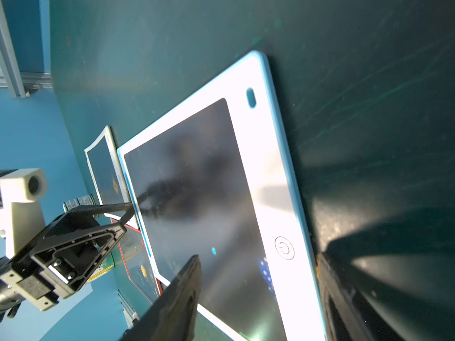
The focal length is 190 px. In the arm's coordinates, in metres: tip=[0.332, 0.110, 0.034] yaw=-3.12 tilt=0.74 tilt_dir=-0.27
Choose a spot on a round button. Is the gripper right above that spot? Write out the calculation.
Round button: pixel (284, 247)
Going straight down, the gripper lands at: (278, 249)
Error right in the picture ≈ 0.004 m
Error up in the picture ≈ 0.003 m
Picture right, in the arm's axes = (cos(yaw), sin(yaw)) = (cos(-3.12), sin(-3.12)) = (-1.000, -0.022)
Picture up, in the arm's axes = (-sin(yaw), cos(yaw)) = (0.022, -1.000)
Move = error right * picture right + error up * picture up = 0.004 * (-1.000, -0.022) + 0.003 * (0.022, -1.000) = (-0.004, -0.003) m
Target = tip + move = (0.332, 0.110) + (-0.004, -0.003) = (0.328, 0.107) m
Length of the move = sqrt((-0.004)^2 + (-0.003)^2) = 0.005 m
Lined up (within 0.02 m)? 0.005 < 0.02, so yes
